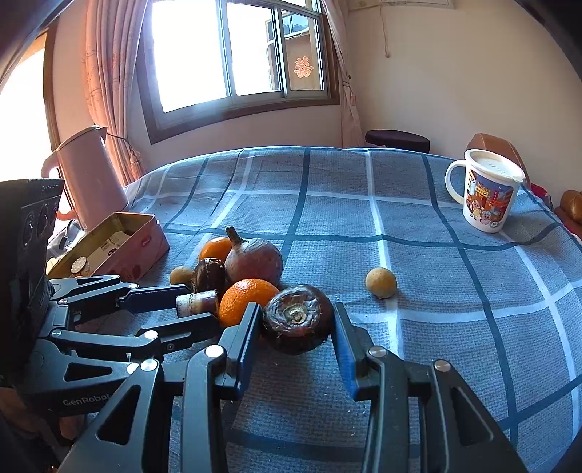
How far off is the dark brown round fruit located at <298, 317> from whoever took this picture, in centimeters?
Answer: around 10.4 cm
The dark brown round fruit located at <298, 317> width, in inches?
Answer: around 1.4 in
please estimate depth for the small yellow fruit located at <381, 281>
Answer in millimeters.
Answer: around 168 mm
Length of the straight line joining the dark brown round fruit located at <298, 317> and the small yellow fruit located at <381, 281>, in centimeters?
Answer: around 9.4 cm
